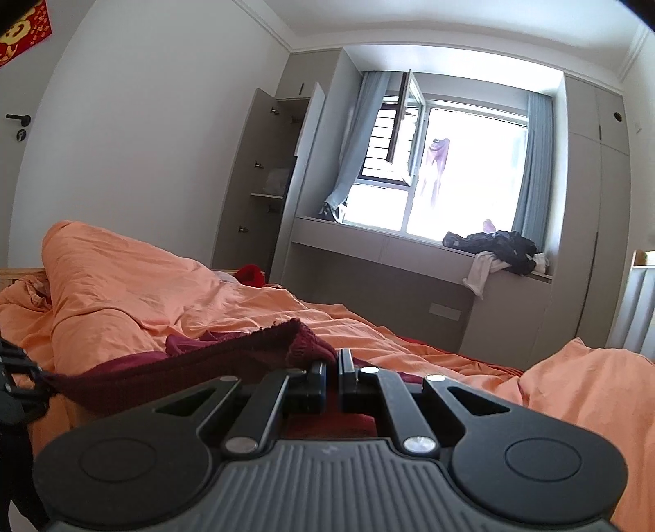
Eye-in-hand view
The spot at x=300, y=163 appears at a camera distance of 212.9 centimetres.
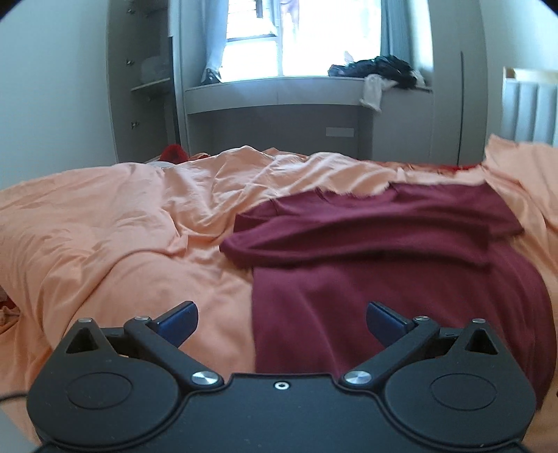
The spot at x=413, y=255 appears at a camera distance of 25.8 centimetres.
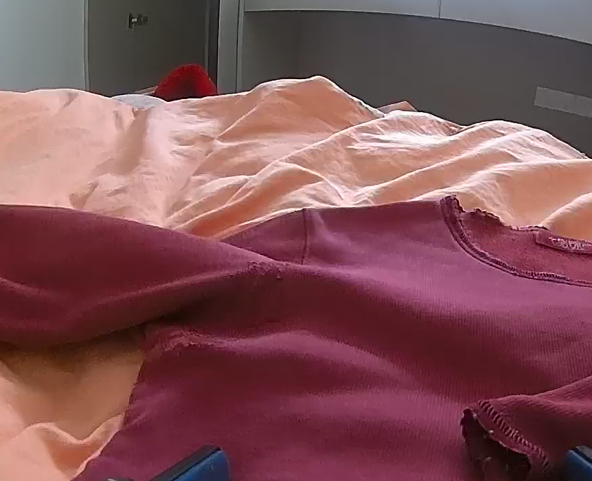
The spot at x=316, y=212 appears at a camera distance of 36.6 centimetres.
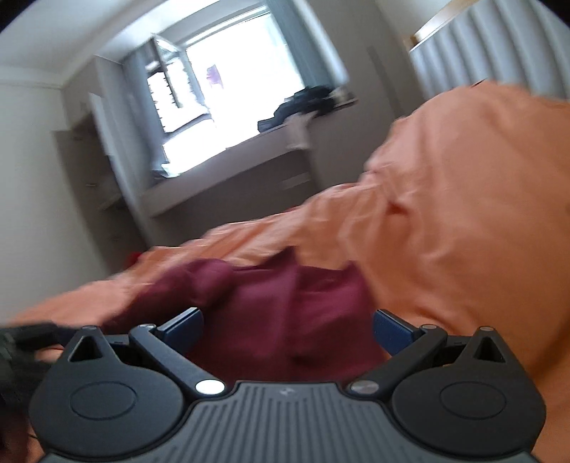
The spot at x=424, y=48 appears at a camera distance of 92.4 centimetres.
